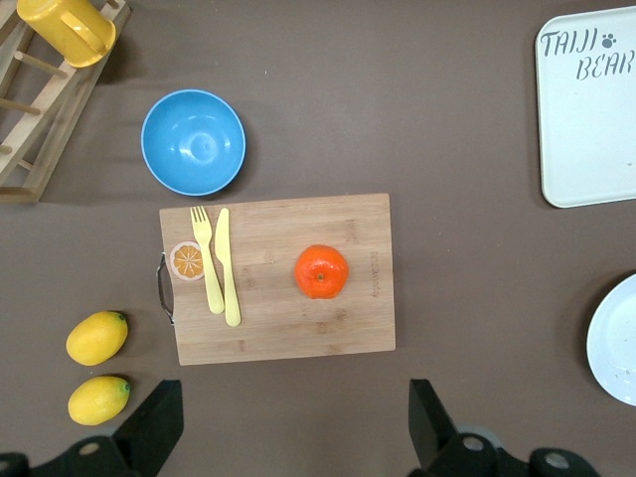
Tell me how much more distant pixel [536, 319] is than pixel [178, 415].
A. 45 cm B. 29 cm C. 69 cm D. 107 cm
A
How far apart are pixel [536, 319] and the yellow fork located at [206, 258] in real space, point to point?
A. 85 cm B. 51 cm
B
Judging from the image, how far is pixel [178, 415] from pixel [242, 283]?
A. 331 cm B. 84 cm C. 42 cm D. 166 cm
C
